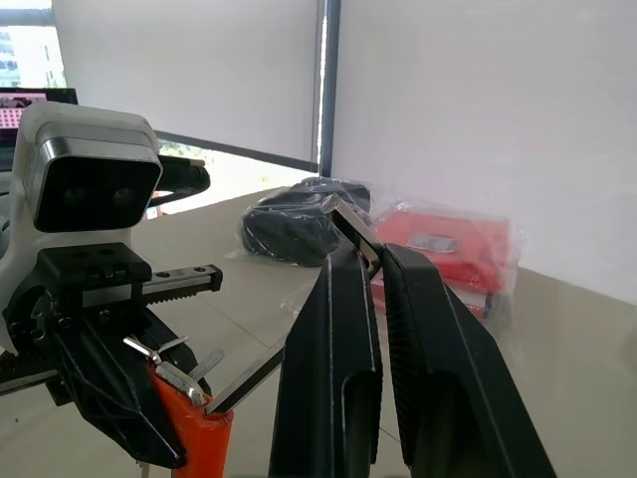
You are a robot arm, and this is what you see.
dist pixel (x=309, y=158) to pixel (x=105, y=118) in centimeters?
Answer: About 80.8 cm
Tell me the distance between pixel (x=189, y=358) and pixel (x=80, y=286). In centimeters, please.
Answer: About 5.2 cm
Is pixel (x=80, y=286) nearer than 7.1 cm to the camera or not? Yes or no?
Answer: No
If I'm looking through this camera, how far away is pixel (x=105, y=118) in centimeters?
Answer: About 15.3 cm
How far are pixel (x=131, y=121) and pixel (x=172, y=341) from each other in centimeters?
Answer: About 9.0 cm
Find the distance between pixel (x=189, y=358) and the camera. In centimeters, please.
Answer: About 13.9 cm
